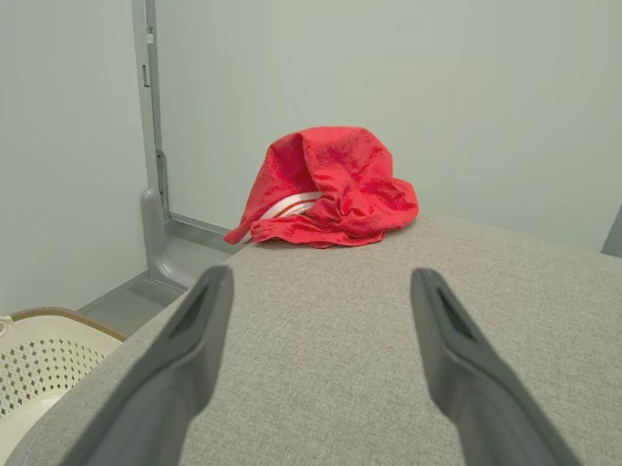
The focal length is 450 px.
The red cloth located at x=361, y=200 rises 7.5 cm from the table.
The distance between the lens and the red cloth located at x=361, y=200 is 48.7 cm.
